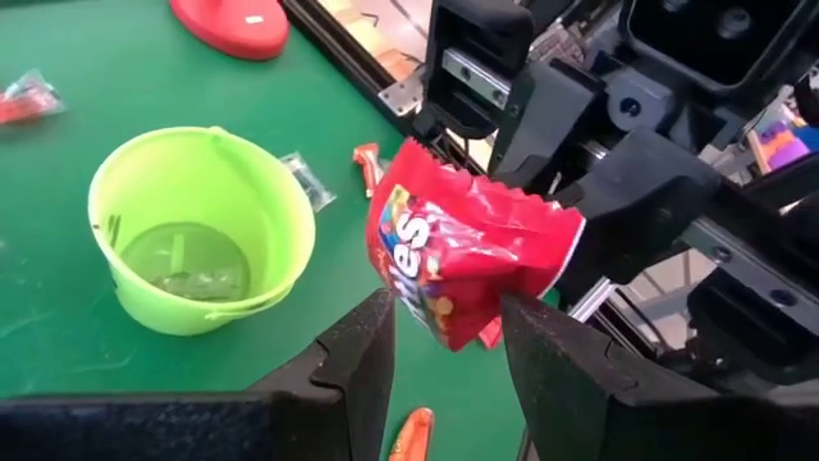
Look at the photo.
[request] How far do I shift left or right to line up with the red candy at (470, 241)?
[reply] Right: 0.005 m.
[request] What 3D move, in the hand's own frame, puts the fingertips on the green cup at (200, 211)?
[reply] Left: 0.211 m / down: 0.057 m / forward: 0.274 m.
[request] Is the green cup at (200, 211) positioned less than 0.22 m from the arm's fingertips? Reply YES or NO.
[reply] NO.
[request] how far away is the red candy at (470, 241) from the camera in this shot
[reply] 0.107 m.
